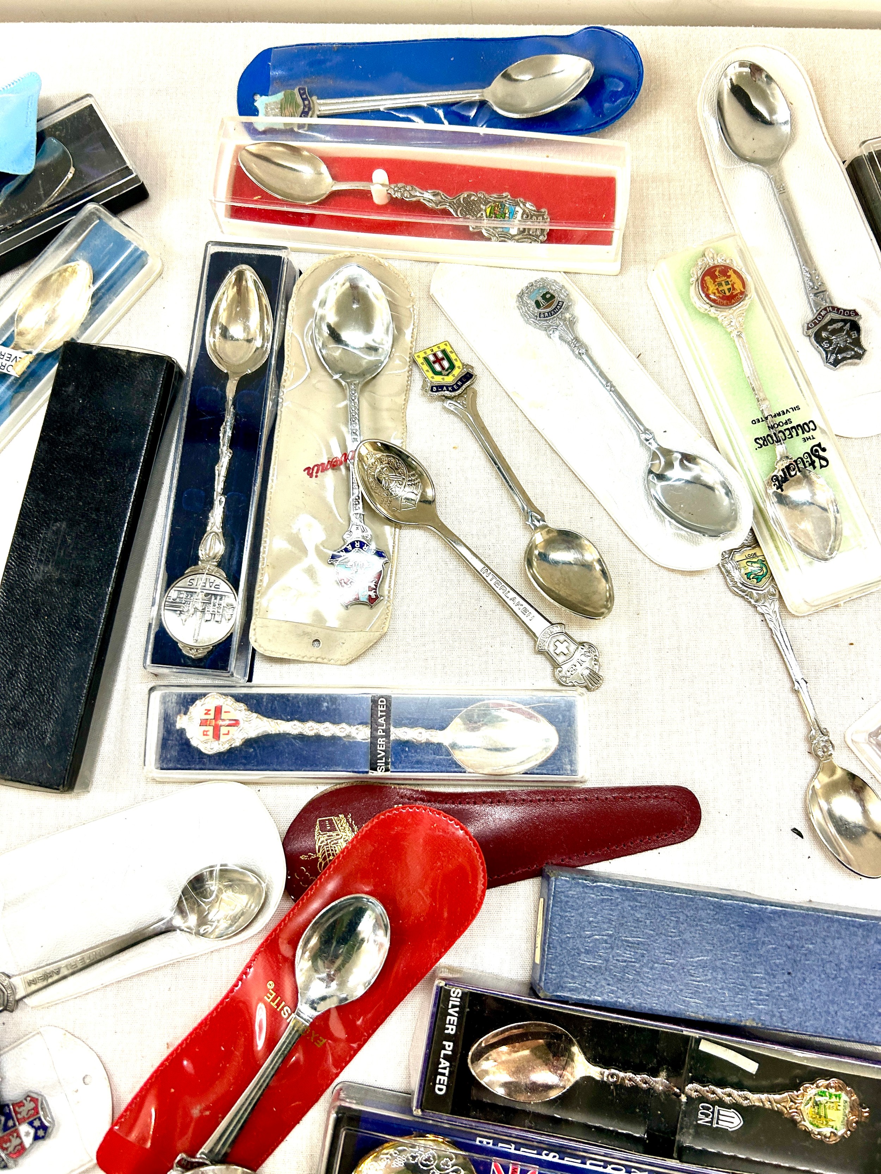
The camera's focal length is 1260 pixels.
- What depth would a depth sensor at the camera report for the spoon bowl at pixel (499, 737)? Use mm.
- Approximately 378 millimeters.
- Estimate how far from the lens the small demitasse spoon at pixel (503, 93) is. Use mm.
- Approximately 409 millimeters.
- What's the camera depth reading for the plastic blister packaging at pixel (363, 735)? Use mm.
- Approximately 379 millimeters.
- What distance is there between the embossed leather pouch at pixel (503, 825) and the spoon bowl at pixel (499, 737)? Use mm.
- Approximately 26 millimeters.
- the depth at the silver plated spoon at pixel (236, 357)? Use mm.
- Approximately 396 millimeters.
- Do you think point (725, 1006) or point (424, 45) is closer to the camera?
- Point (725, 1006).
